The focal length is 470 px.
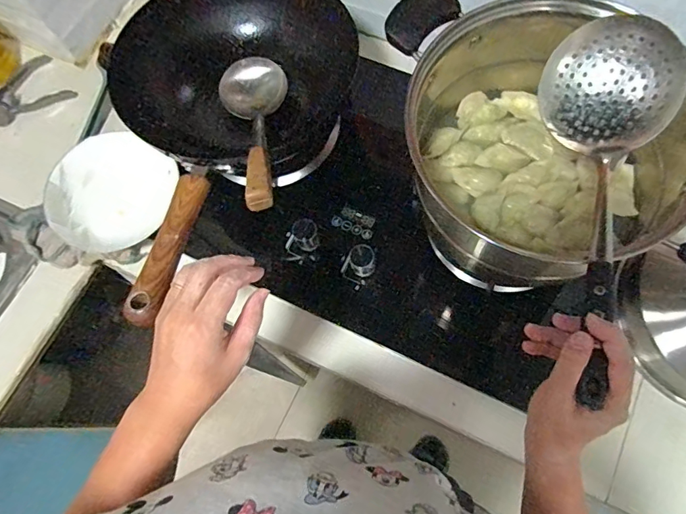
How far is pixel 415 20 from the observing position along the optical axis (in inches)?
19.76

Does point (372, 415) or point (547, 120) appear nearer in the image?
point (547, 120)

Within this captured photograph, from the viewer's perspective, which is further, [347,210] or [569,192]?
[347,210]

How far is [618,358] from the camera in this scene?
1.088 feet

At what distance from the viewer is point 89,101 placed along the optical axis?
3.001ft

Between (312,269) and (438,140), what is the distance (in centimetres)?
26.2

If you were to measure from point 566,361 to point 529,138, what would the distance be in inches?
13.31

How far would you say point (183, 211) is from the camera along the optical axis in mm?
514

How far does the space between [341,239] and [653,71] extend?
0.437m

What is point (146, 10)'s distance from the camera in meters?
0.672

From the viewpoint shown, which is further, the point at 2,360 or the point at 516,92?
the point at 2,360

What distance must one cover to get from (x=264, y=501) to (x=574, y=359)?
24.5 centimetres

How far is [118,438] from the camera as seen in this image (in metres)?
0.381

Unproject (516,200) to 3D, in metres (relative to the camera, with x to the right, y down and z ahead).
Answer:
(0.215, -0.069, 0.559)

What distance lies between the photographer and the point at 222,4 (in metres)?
0.711

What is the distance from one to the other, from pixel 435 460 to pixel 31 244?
107.1 centimetres

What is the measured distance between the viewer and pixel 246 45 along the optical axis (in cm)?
71.6

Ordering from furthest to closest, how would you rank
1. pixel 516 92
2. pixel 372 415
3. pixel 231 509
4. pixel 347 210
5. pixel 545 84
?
pixel 372 415 → pixel 347 210 → pixel 516 92 → pixel 545 84 → pixel 231 509

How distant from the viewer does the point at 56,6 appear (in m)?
0.837

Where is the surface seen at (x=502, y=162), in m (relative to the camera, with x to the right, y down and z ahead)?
(0.204, -0.120, 0.580)

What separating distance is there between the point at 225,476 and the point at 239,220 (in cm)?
47.1

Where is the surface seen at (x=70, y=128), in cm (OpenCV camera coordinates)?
(-50.1, -23.7, 92.4)

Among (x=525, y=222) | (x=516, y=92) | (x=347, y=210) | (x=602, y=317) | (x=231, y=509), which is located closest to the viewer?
(x=231, y=509)
